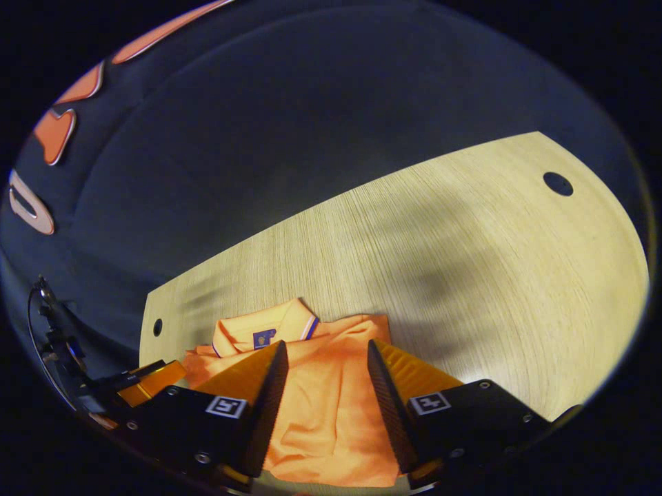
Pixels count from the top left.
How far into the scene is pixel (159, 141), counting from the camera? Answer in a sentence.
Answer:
Pixel (159, 141) sits about 16.7 cm away.
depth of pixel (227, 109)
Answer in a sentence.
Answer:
That's 16.6 cm.
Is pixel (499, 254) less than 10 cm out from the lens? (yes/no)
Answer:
no
